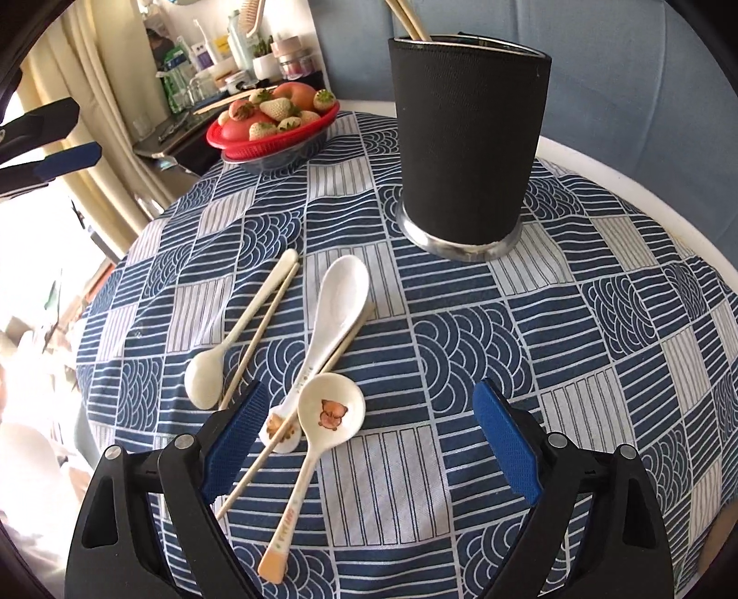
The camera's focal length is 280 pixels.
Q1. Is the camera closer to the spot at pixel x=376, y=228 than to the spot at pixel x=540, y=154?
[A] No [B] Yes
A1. B

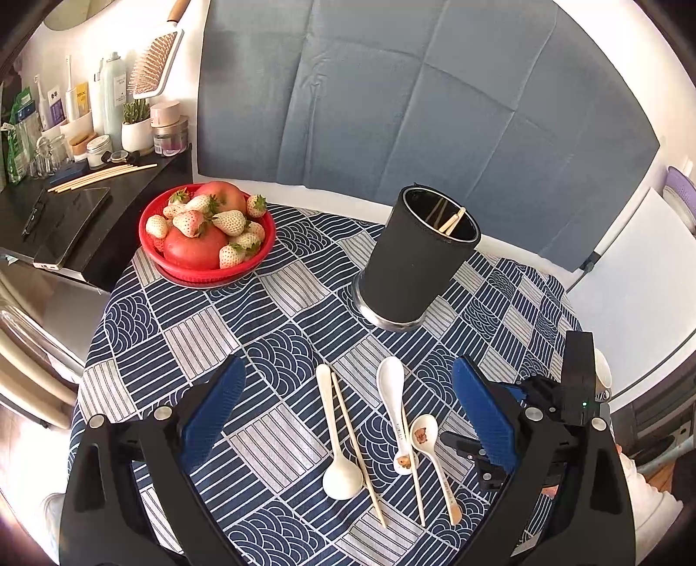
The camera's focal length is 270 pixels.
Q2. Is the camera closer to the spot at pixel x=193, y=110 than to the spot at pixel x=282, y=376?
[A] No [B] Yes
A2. A

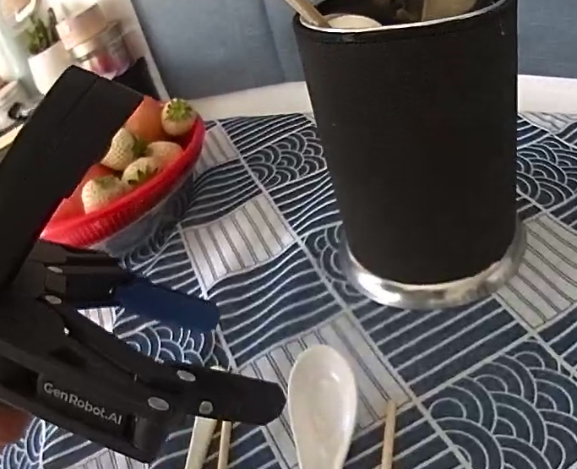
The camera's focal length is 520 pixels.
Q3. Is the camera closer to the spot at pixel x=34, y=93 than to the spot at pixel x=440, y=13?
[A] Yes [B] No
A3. B

